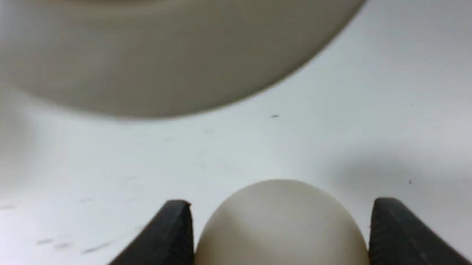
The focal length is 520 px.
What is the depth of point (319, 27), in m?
0.147
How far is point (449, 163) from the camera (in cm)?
15.8
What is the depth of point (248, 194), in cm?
11.2
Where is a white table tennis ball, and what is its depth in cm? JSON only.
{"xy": [281, 250], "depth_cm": 9.9}
